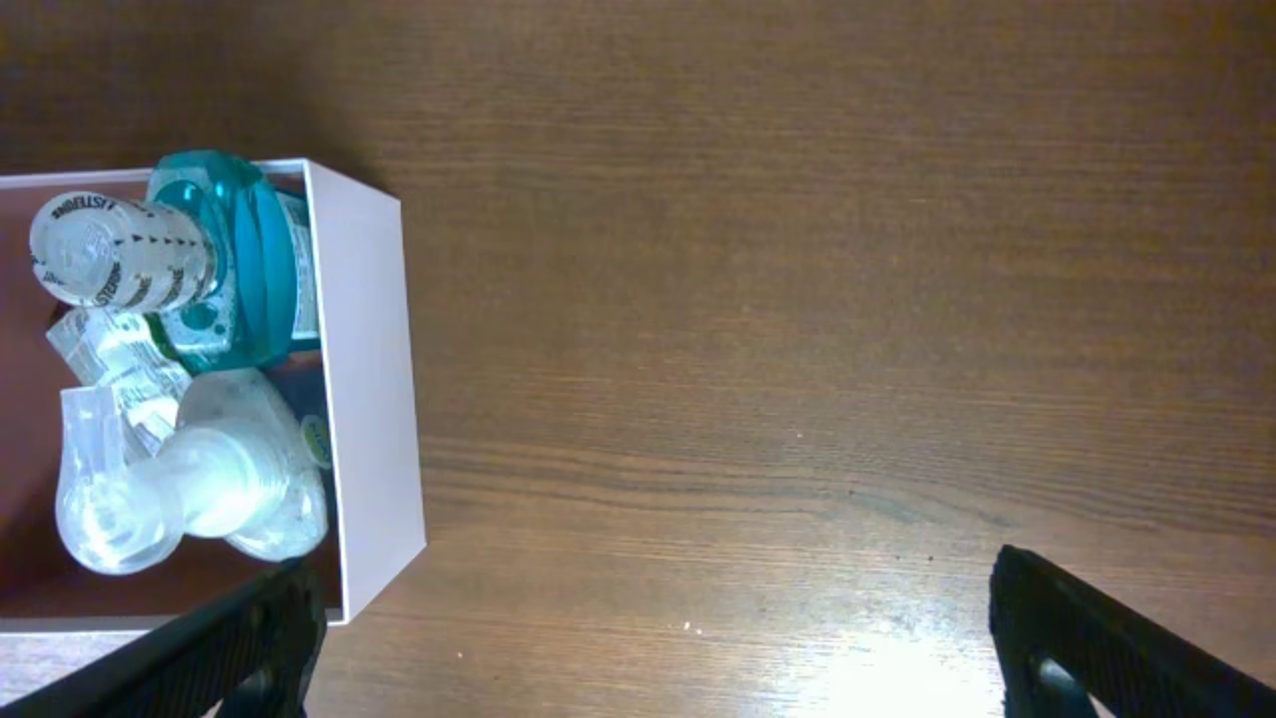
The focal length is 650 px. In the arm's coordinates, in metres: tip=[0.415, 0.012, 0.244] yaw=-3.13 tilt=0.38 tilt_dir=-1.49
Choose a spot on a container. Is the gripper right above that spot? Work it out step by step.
Container: at (369, 379)
Spot straight below the gripper: (647, 400)
Offset right in the picture ≈ -0.126 m
Offset up in the picture ≈ 0.014 m
Picture right, in the arm's axes = (cos(yaw), sin(yaw)) = (cos(-3.13), sin(-3.13)) = (-1.000, -0.012)
Picture up, in the arm's axes = (-sin(yaw), cos(yaw)) = (0.012, -1.000)
Move = offset right × picture right + offset up × picture up = -0.126 × (-1.000, -0.012) + 0.014 × (0.012, -1.000) = (0.126, -0.012) m
New position = tip + move = (0.415, 0.012) + (0.126, -0.012) = (0.541, 0.000) m
Length of the move = √(0.126² + (-0.012)²) = 0.127 m
Lined up (within 0.02 m)? 0.127 ≥ 0.02, so no
